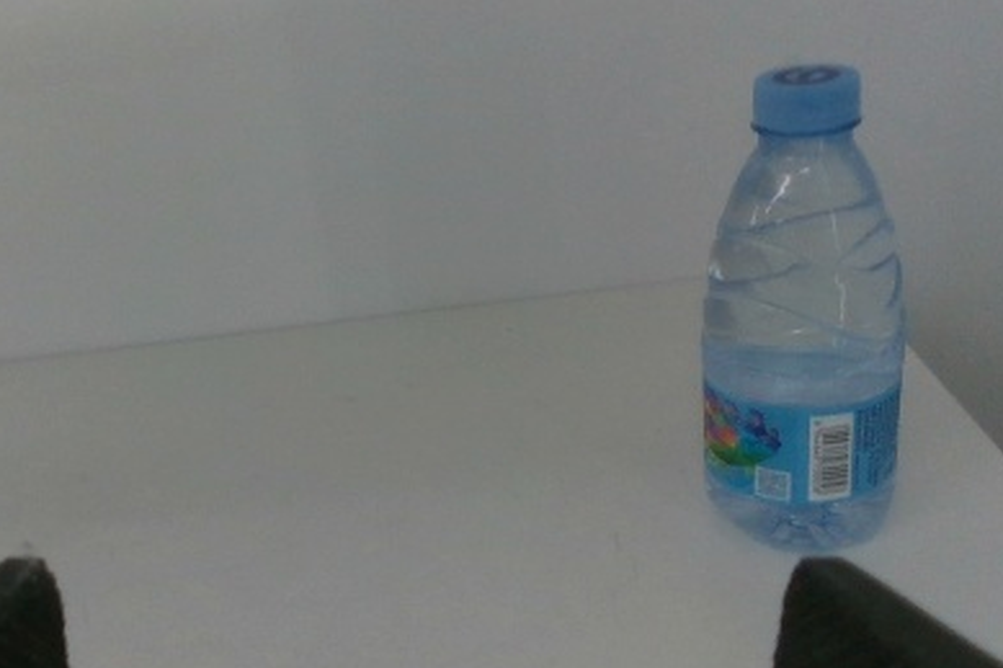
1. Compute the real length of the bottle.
16.4 centimeters
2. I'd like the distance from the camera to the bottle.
37.8 centimeters
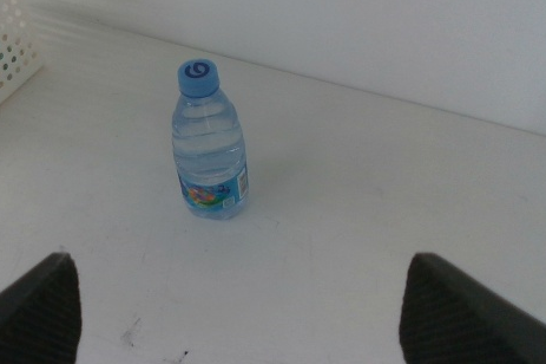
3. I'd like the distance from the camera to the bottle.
42.8 centimeters
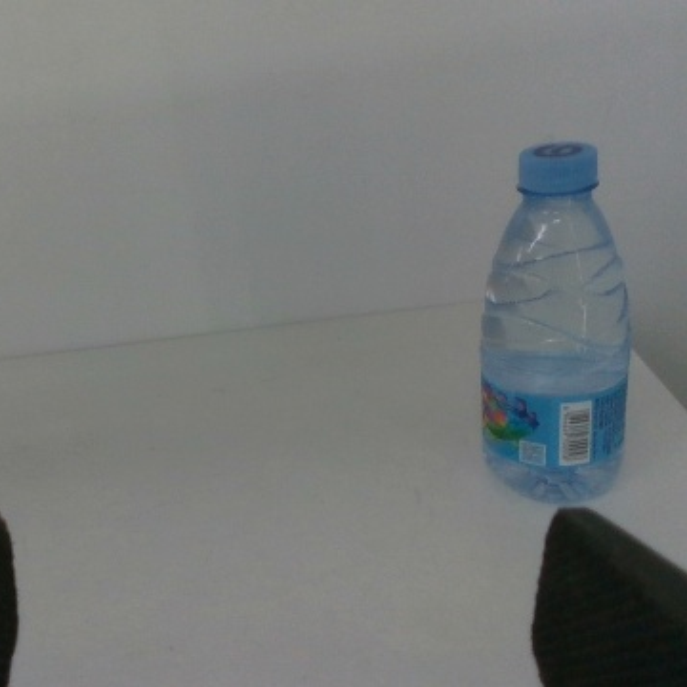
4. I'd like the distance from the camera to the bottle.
37.6 centimeters
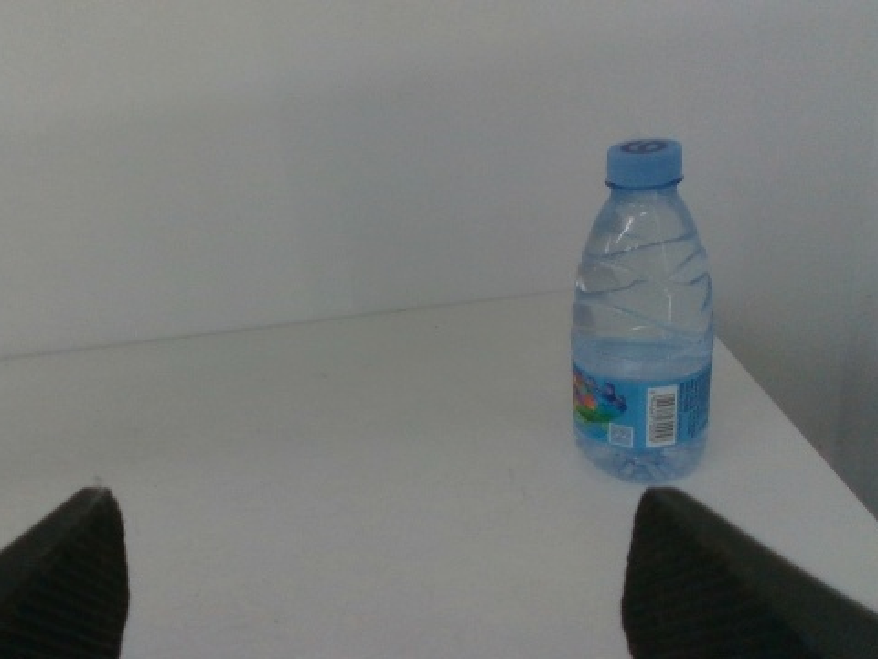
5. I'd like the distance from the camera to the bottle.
37.9 centimeters
